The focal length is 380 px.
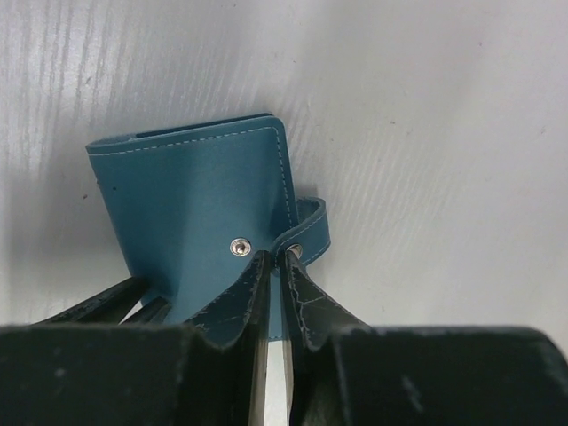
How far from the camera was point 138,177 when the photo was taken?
14.5cm

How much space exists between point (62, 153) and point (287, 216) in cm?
9.5

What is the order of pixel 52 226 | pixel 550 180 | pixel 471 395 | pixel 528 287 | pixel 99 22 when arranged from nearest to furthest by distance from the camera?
pixel 471 395 < pixel 99 22 < pixel 52 226 < pixel 550 180 < pixel 528 287

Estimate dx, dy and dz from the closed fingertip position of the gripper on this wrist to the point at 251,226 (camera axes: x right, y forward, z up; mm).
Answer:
(-9, 6, 12)

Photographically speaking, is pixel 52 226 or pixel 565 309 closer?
pixel 52 226

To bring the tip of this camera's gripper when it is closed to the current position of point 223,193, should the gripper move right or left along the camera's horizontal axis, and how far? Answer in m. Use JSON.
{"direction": "left", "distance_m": 0.019}

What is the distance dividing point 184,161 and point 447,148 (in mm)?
120

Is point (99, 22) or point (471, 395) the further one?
point (99, 22)

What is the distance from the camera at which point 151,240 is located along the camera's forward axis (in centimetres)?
15.7

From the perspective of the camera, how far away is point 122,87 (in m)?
0.148

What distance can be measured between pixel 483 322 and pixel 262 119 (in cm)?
18.2

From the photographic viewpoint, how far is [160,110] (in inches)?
6.05

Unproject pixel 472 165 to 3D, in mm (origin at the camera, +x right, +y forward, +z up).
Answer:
(91, 185, 23)

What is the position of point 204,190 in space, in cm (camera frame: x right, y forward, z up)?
(-3.1, 14.8, 0.9)

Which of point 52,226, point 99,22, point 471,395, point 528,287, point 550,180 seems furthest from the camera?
point 528,287

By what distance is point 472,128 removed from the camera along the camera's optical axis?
0.584 feet

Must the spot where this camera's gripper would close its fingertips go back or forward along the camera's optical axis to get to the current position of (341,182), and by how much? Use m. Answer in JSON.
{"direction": "forward", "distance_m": 0.029}

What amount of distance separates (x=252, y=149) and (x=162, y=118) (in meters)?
0.043

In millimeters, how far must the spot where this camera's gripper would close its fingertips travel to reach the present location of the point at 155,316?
56

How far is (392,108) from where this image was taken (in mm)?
168

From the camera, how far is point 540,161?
0.624ft

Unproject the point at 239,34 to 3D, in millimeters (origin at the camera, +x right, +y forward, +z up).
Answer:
(-17, 148, 69)

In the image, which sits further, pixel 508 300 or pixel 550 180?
pixel 508 300

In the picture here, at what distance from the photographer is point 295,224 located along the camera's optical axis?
0.513 ft

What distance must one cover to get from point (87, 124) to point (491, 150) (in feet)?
0.592

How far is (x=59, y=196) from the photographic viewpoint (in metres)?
0.160

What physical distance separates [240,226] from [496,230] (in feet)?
0.452
